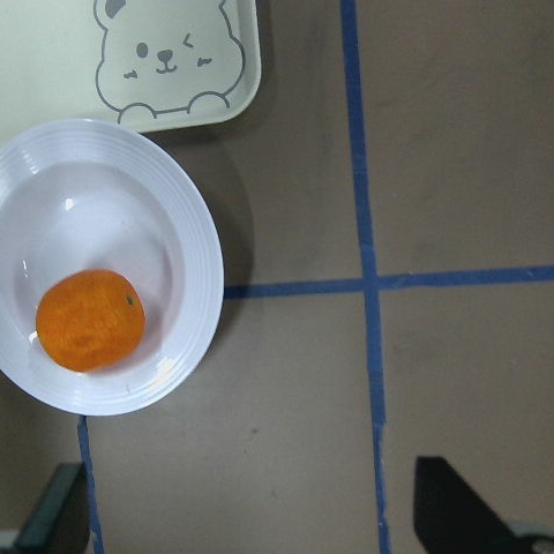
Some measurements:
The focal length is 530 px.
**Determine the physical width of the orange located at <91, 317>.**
That'd be about 7.4 centimetres.

